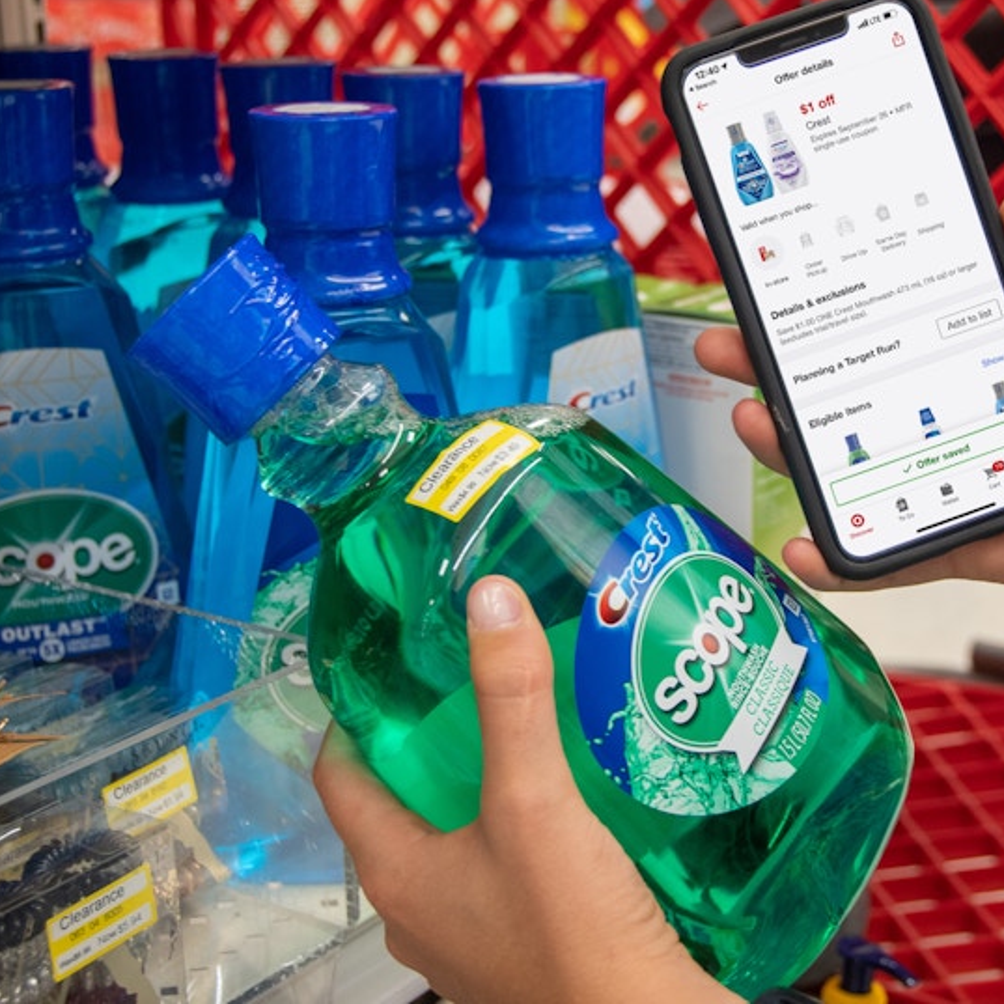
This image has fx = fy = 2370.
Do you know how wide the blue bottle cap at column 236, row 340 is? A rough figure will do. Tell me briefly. Roughly 4 cm.
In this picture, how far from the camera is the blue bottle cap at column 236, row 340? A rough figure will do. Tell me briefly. Somewhere near 59 cm.
